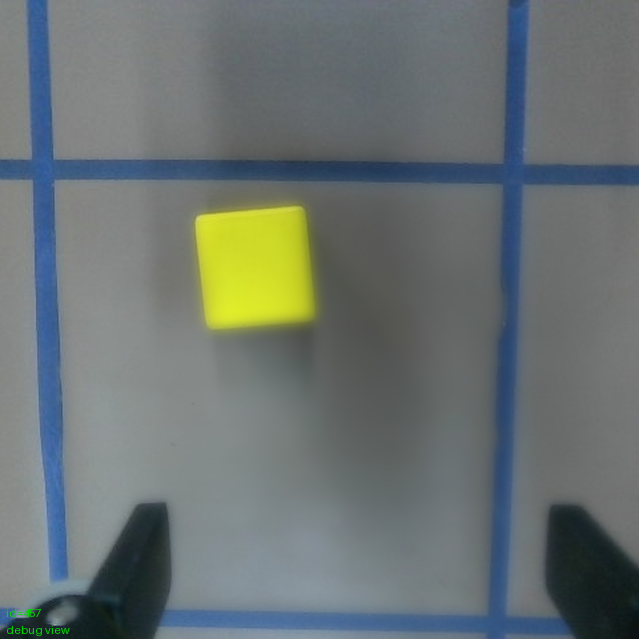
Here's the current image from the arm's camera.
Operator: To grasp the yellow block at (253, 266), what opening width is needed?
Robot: 4.9 cm or so.
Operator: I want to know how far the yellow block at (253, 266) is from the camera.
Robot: It's roughly 26.6 cm from the lens.
